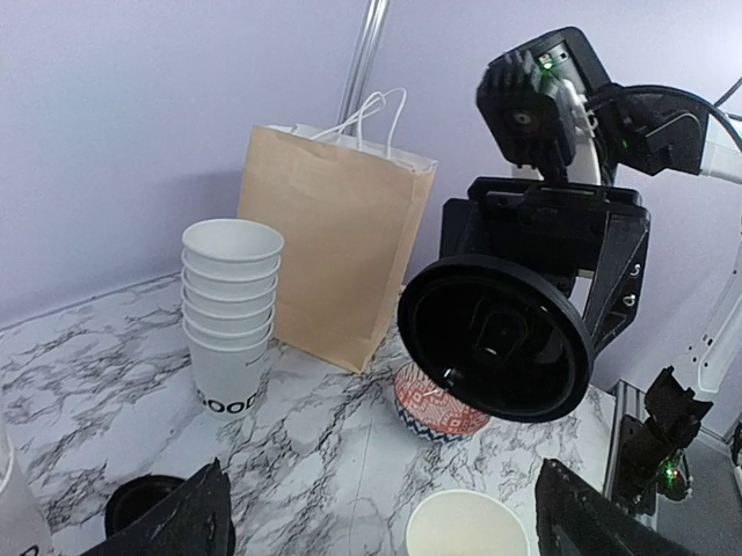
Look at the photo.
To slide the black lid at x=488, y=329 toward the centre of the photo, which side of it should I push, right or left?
right
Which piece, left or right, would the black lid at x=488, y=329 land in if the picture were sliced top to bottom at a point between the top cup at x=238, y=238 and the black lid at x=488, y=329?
right
